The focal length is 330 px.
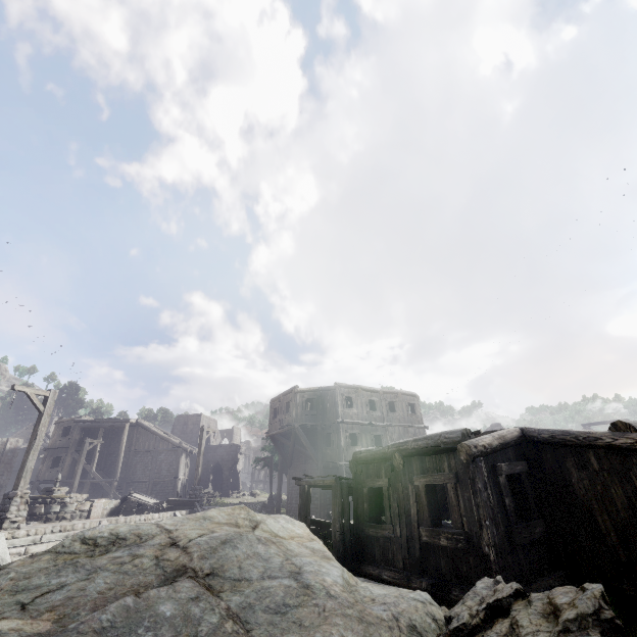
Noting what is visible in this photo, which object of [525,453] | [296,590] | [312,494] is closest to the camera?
[296,590]

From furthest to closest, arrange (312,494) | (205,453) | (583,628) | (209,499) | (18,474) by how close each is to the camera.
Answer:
(205,453) > (209,499) > (312,494) > (18,474) > (583,628)

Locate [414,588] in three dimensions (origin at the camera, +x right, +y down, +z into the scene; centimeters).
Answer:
(226, 638, 760)

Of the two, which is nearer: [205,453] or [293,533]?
[293,533]

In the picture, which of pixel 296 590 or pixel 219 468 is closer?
pixel 296 590

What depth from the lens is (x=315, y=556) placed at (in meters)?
4.87

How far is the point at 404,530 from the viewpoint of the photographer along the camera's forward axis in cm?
835

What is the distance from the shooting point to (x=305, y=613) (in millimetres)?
3612

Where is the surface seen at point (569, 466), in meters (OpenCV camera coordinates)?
(5.87, 3.52, 7.58)

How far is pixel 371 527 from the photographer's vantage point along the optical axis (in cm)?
936

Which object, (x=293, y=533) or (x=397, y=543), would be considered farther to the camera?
(x=397, y=543)

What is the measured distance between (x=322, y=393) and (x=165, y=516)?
44.8ft

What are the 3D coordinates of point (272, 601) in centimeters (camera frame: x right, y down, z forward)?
(-52, 323, 369)

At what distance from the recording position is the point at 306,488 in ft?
40.7

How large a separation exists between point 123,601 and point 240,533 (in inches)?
79.2

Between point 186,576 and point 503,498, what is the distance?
665cm

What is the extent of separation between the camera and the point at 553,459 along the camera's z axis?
7.91 meters

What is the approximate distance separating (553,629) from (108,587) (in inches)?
174

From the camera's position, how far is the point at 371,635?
3.54 metres

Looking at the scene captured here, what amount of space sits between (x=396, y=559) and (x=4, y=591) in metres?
8.20

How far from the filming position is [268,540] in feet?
15.7

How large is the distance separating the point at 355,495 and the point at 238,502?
36.5 metres

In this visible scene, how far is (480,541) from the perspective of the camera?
21.8 ft
